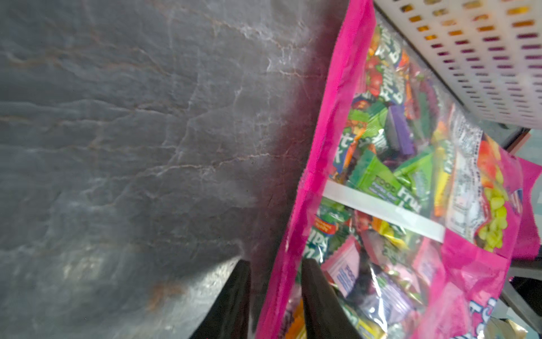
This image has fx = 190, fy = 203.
Query: How much higher or lower than the tool line is the white perforated basket at (478,39), as seen by the wrist camera? Round it.
Result: up by 10 centimeters
Query: Let me know the depth of the white perforated basket at (478,39). Round it.
Result: 11 centimeters
Query: How far forward, along the gripper's axis, is the magenta bag at (460,210) from the tips of the jaws? Round it.
Result: 6 centimeters
